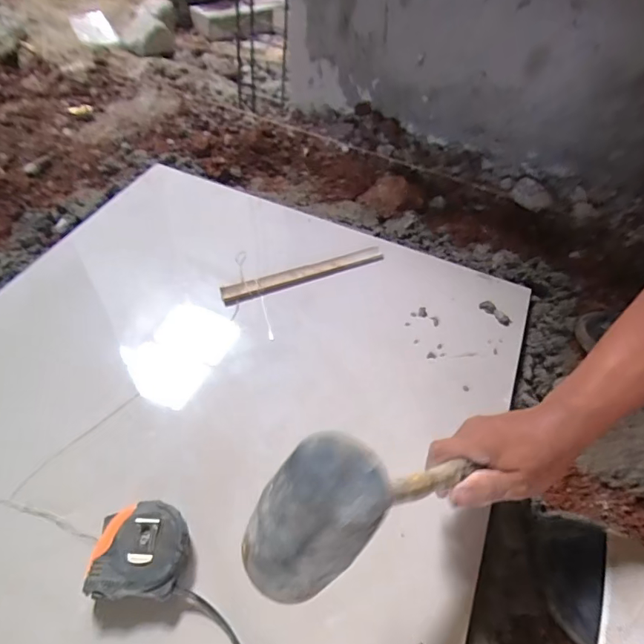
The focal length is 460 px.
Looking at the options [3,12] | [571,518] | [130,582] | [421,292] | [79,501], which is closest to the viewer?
[130,582]

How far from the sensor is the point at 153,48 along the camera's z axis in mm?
1150

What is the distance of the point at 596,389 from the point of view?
0.353 metres

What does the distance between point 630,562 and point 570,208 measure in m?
0.591

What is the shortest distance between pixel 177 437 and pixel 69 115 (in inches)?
30.12

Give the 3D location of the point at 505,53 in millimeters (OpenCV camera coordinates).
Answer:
(296, -432, 742)

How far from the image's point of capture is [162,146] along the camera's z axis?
2.793ft

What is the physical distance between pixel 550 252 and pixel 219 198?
0.521 metres

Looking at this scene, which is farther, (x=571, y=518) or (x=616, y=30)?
(x=616, y=30)

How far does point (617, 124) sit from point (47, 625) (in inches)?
37.57

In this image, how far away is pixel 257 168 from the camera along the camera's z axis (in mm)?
854

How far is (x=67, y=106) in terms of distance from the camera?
0.919 m

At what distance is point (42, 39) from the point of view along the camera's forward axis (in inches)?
46.94

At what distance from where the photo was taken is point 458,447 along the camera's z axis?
35.9cm

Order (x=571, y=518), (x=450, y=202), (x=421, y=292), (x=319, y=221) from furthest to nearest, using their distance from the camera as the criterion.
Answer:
(x=450, y=202)
(x=319, y=221)
(x=421, y=292)
(x=571, y=518)

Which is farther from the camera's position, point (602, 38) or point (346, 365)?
point (602, 38)

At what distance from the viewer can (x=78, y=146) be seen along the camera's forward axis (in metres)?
0.843

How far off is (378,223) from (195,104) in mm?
488

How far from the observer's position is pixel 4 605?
366 millimetres

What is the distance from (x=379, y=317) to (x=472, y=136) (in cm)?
43.5

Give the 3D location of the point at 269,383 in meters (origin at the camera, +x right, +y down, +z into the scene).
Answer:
(-0.057, 0.068, 0.503)

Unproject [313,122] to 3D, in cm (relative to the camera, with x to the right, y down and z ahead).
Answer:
(-1.7, -38.6, 89.2)

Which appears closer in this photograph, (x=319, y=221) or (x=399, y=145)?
(x=319, y=221)
